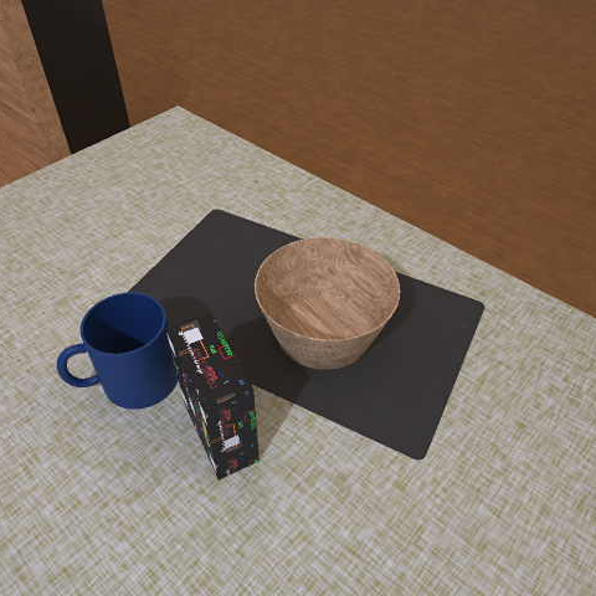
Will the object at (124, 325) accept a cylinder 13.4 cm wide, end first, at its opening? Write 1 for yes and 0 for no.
0
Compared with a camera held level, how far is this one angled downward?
47°
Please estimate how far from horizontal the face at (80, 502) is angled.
0°
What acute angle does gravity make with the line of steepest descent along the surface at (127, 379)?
0°
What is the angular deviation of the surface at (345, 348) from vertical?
16°
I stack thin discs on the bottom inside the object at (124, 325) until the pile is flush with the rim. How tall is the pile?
9.1 cm
